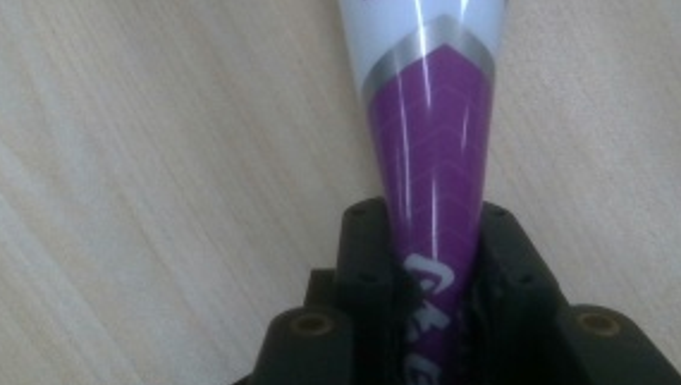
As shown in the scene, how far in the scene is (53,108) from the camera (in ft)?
0.40

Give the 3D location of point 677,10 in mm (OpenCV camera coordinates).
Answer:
(70, -38, 104)

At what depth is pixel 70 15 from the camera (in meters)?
0.12

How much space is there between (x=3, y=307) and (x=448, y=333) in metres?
0.11

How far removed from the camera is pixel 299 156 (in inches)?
4.60

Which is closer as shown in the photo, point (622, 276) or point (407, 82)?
point (407, 82)

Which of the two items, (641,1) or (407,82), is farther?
(641,1)

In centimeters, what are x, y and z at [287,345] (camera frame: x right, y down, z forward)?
(-0.6, 1.9, 6.4)

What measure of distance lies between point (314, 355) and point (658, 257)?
0.292 feet

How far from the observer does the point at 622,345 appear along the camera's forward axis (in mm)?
61

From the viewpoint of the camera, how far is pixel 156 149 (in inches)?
4.74

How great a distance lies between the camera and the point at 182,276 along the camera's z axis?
0.12m

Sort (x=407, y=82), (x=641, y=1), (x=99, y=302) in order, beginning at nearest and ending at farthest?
(x=407, y=82), (x=641, y=1), (x=99, y=302)

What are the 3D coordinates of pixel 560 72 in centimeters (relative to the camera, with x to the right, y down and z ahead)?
(4.7, -2.6, 10.9)

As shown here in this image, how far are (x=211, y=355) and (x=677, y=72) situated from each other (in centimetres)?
12.2

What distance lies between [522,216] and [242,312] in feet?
0.22

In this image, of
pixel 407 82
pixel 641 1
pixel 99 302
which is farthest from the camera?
pixel 99 302

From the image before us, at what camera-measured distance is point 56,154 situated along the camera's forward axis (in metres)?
0.12

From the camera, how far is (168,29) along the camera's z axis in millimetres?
116

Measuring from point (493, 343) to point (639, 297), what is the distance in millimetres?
63

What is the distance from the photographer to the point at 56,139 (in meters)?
0.12

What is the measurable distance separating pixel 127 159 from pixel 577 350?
3.99 inches
